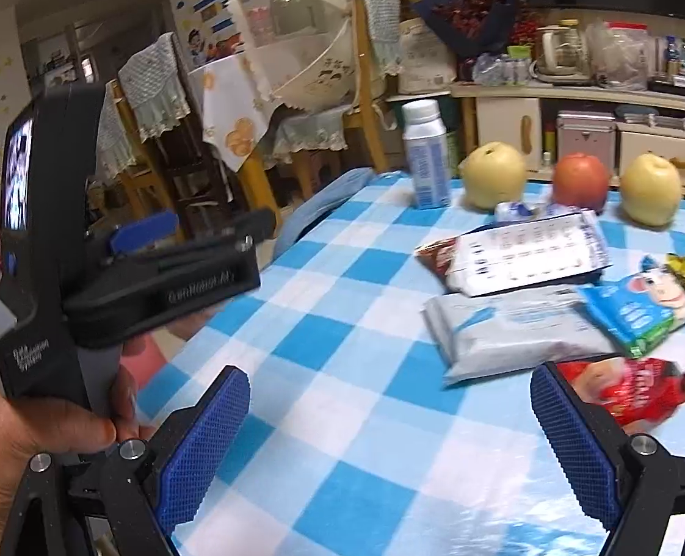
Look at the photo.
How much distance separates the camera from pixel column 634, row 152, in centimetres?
Looking through the camera, pixel column 634, row 152 is about 97 centimetres away.
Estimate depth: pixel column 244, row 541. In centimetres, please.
Looking through the camera, pixel column 244, row 541 is about 18 centimetres away.
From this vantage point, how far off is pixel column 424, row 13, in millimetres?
Pixel column 424, row 13 is at a depth of 1178 millimetres.
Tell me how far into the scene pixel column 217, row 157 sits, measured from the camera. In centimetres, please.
From the lens, pixel column 217, row 157 is about 140 centimetres away.
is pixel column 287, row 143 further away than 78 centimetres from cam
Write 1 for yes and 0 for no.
1
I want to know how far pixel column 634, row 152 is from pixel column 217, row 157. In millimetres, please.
From pixel column 634, row 152 to pixel column 217, row 157 it is 1585 millimetres.
